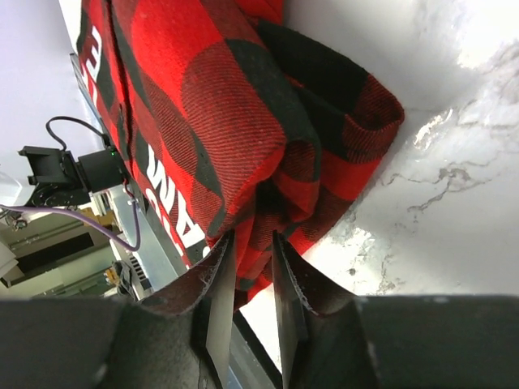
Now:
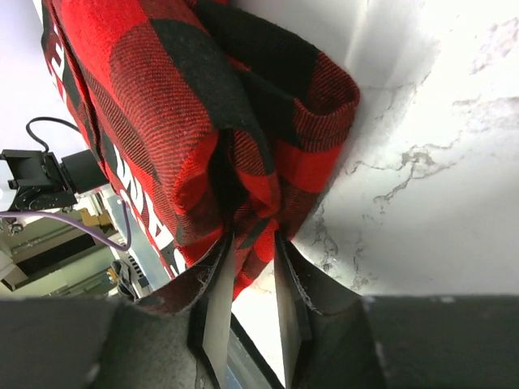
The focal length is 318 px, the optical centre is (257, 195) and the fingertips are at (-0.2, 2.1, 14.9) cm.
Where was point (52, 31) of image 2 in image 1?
[89, 34]
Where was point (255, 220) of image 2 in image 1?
[286, 224]
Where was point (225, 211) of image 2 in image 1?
[258, 214]
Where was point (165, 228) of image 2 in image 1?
[196, 227]
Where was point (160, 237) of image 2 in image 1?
[189, 236]
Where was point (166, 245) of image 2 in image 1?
[195, 243]
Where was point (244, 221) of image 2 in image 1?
[276, 224]
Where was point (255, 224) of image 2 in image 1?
[285, 227]
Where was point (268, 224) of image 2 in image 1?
[296, 228]
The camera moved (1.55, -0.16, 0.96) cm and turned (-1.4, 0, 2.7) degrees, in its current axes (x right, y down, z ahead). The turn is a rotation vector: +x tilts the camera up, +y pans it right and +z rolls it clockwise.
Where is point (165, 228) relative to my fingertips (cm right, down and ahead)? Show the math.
In image 1: (196, 227)
Lens distortion: small
With the camera's turn undone = (196, 227) rotated by (1.4, 0, -2.7) degrees = (198, 222)
Parallax in x = 198 - 165 = 33 px
Pixels from centre = 198 - 257 = -59 px
Depth = (focal length × move right - pixels from centre × move ahead) / parallax = (318 × 1.55 - (-59) × 0.96) / 33 = (492.9 - (-56.64)) / 33 = 549.54 / 33 = 16.7 cm
Right of the camera = (x - centre x) × depth / focal length = (165 - 257) × 16.7 / 318 = -4.8 cm
Down from the camera = (y - centre y) × depth / focal length = (228 - 195) × 16.7 / 318 = 1.7 cm
From the fingertips = (right, down, depth) - fingertips = (-4.8, 1.7, 16.7) - (-0.2, 2.1, 14.9) = (-4.6, -0.4, 1.8) cm
Is that point where the fingertips would close? maybe
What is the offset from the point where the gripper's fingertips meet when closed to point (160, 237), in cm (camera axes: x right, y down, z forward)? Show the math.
In image 1: (189, 236)
Lens distortion: small
With the camera's turn undone = (189, 236) rotated by (1.4, 0, -2.7) degrees = (191, 231)
Parallax in x = 191 - 160 = 31 px
Pixels from centre = 191 - 257 = -66 px
Depth = (focal length × move right - pixels from centre × move ahead) / parallax = (318 × 1.55 - (-66) × 0.96) / 31 = (492.9 - (-63.36)) / 31 = 556.26 / 31 = 17.9 cm
Right of the camera = (x - centre x) × depth / focal length = (160 - 257) × 17.9 / 318 = -5.5 cm
Down from the camera = (y - centre y) × depth / focal length = (237 - 195) × 17.9 / 318 = 2.4 cm
From the fingertips = (right, down, depth) - fingertips = (-5.5, 2.4, 17.9) - (-0.2, 2.1, 14.9) = (-5.3, 0.3, 3.0) cm
Is that point where the fingertips would close? no
